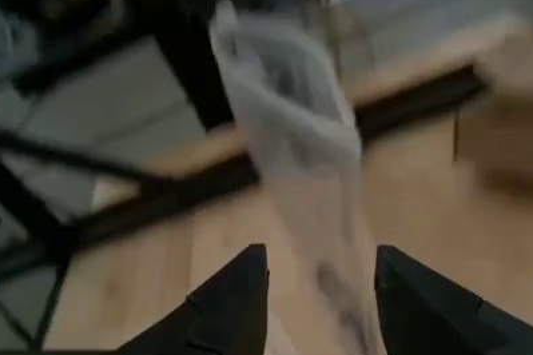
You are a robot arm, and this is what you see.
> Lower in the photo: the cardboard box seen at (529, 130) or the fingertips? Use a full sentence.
The fingertips are lower in the photo.
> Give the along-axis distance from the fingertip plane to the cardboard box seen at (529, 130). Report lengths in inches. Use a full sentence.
Counting only the direction the gripper points, the cardboard box seen at (529, 130) is ahead of the jaw tips by 10.9in.
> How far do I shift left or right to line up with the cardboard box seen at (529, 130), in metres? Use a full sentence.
The left/right gap between the gripper fingers and the cardboard box seen at (529, 130) measures 0.213m right.
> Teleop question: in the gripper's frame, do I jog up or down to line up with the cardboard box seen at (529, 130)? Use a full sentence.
In the tool frame, pointing straight at the cardboard box seen at (529, 130) requires the gripper to move down.
